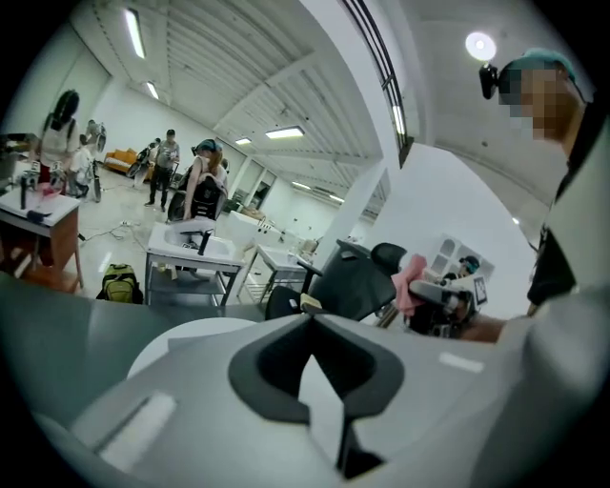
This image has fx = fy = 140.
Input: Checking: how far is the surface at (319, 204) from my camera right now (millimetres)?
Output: 6471 mm
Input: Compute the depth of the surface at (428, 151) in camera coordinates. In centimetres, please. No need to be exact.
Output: 219 cm
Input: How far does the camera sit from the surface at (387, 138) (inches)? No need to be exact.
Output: 65 in
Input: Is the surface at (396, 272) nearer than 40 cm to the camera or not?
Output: no
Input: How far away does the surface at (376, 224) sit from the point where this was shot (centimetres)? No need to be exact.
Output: 262 cm
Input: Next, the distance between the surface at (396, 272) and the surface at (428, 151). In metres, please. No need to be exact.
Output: 3.18 m
